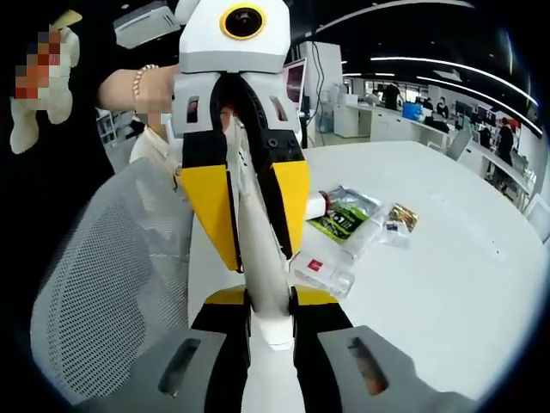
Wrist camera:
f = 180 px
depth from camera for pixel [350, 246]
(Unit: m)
0.234 meters, roughly.

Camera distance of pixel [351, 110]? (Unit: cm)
Its depth is about 305.1 centimeters.

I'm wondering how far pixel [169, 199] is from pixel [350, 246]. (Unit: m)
They're about 0.342 meters apart.

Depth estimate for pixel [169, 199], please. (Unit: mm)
About 333 millimeters.

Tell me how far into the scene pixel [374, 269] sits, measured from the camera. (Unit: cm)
The depth is 22.2 centimeters.

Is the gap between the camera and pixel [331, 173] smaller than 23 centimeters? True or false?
False

